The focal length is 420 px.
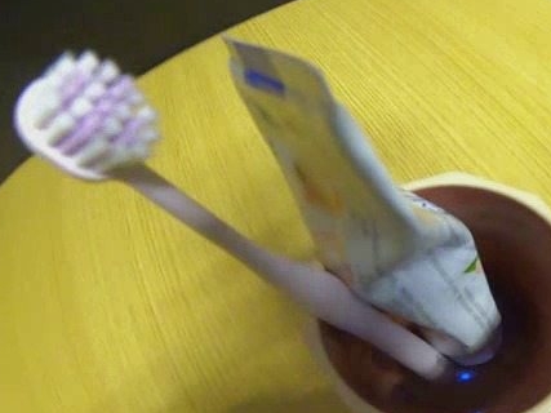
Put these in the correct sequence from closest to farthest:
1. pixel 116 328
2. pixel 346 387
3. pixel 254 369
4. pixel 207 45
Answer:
pixel 346 387, pixel 254 369, pixel 116 328, pixel 207 45

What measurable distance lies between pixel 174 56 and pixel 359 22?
0.173 metres

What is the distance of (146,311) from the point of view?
0.265 metres

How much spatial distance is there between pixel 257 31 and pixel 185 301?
0.282 metres

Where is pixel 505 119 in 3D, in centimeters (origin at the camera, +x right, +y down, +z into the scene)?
(14.8, -7.1, 24.1)

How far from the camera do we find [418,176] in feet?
0.792

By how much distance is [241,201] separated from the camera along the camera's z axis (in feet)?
0.910

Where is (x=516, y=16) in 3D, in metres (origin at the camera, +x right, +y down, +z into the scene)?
(0.194, -0.205, 0.291)

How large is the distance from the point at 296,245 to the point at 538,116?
19.0 centimetres

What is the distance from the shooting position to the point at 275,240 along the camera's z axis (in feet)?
0.834

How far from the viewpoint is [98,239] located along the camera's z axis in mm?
314

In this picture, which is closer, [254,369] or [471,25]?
[254,369]

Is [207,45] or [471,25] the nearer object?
[471,25]

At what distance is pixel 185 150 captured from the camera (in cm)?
32.3

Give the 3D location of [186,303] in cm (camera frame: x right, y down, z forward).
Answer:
(-6.1, 6.6, 25.6)

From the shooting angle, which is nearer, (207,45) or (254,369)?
(254,369)

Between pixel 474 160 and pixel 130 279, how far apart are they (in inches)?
9.86

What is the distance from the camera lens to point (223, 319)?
0.241 m

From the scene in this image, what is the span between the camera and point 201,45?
38.7 centimetres

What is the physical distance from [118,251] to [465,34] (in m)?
0.335

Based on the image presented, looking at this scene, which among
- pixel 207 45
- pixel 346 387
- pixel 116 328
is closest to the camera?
pixel 346 387

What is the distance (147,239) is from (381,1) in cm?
31.0

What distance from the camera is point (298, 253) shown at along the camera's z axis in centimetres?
24.5
